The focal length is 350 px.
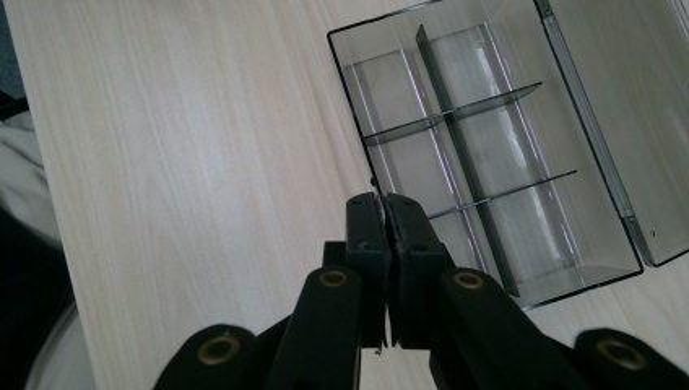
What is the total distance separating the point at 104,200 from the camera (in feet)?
0.79

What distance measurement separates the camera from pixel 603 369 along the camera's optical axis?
50 mm

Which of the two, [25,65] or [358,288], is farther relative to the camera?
[25,65]

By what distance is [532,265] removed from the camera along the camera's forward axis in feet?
0.76

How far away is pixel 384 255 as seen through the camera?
78mm

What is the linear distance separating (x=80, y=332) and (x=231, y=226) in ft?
0.71

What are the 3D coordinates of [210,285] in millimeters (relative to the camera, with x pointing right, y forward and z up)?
(-89, 235, -60)

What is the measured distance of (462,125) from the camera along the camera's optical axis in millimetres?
242

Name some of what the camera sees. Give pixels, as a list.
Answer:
- flat clear panel [618,90]

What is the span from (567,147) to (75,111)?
34.4 centimetres

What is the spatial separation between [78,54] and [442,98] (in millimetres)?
262

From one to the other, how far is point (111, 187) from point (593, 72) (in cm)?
34.5

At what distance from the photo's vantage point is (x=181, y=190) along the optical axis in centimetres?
24.2

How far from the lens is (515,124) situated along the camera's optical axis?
0.791ft

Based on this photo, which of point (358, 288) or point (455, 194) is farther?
point (455, 194)

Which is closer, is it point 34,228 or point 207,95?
point 207,95

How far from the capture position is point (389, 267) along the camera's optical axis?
80 mm

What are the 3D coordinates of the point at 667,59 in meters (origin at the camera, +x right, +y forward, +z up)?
(0.225, 0.244, 0.095)
